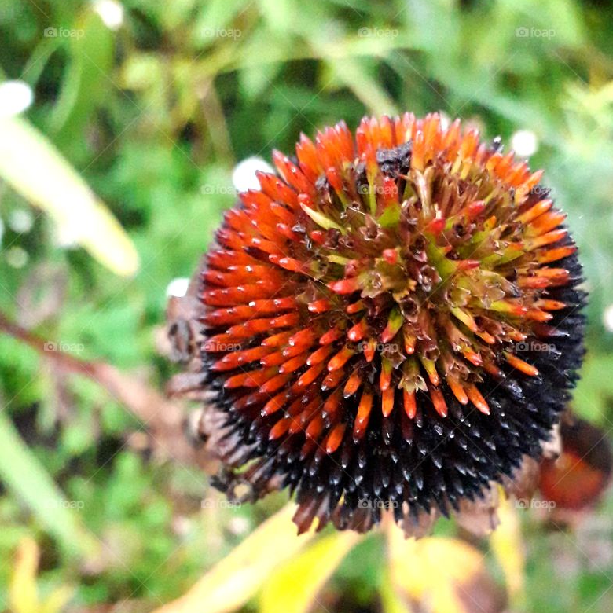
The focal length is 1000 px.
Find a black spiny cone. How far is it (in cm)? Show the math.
Pixel: (387, 321)
Opposite edges: (295, 520), (496, 144)
Size in pixels = sqrt((496 - 295)^2 + (520 - 144)^2) = 426 px
Physical size ≈ 3.7 cm
Distance = focal length * physical size / size in pixels = 1000 * 3.7 / 426 = 8.7 cm
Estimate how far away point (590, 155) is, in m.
0.124
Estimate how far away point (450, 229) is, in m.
0.084
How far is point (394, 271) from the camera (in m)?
0.084
